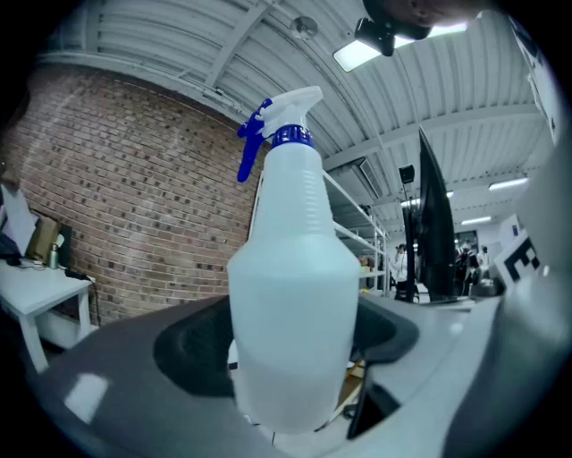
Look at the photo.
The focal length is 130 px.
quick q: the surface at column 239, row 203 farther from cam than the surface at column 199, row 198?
yep

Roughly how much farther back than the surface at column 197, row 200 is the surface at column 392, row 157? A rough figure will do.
87 cm

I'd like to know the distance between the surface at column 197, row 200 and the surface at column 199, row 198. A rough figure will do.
3 cm

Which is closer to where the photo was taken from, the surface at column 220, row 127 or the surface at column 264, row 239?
the surface at column 264, row 239

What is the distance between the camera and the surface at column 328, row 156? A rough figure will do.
217 cm

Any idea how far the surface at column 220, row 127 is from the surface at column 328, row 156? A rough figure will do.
177 cm

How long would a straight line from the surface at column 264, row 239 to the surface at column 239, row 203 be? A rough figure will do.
125 cm

